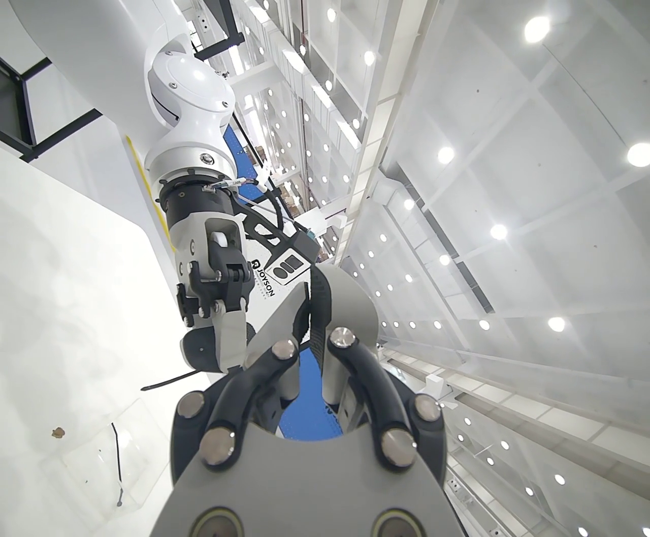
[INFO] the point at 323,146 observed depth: 4.9 m.
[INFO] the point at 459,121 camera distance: 2.7 m.
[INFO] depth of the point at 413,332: 5.3 m.
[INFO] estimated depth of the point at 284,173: 5.5 m.
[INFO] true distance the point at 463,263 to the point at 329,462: 3.9 m.
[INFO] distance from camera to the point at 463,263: 3.4 m.
